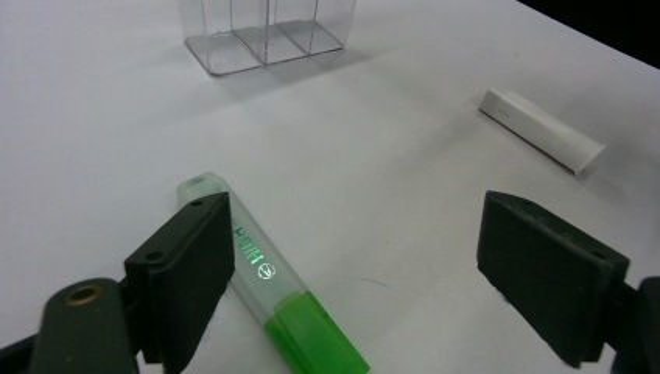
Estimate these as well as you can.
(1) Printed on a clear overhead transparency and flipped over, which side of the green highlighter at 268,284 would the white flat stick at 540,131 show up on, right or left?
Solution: Left
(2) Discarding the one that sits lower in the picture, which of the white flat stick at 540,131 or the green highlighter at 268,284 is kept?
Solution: The white flat stick
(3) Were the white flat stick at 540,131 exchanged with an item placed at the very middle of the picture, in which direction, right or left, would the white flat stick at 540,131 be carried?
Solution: Left
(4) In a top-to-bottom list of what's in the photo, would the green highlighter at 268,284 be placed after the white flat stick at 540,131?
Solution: Yes
